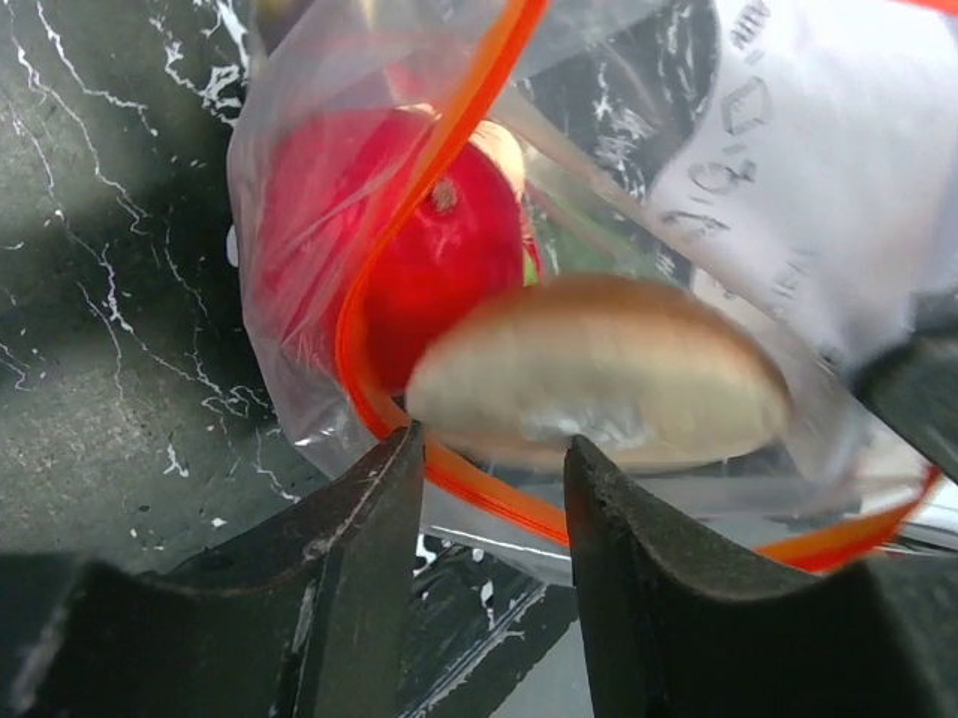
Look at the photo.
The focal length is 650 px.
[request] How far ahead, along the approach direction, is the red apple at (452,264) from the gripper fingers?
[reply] 31 millimeters in the pointing direction.
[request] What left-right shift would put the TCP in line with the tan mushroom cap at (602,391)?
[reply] For the tan mushroom cap at (602,391): 23 millimeters to the right.
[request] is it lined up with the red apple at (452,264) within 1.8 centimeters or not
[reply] no
